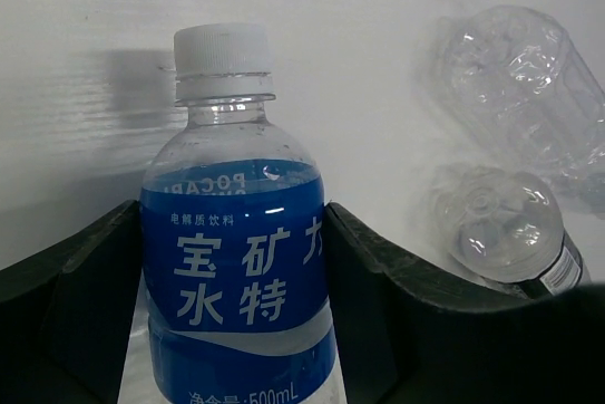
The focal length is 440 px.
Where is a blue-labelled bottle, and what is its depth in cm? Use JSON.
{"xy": [242, 337], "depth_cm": 11.6}
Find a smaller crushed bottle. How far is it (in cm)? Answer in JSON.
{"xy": [499, 220], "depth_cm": 22.7}
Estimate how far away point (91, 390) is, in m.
0.10
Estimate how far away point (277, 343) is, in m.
0.12
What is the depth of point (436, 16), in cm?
25.4
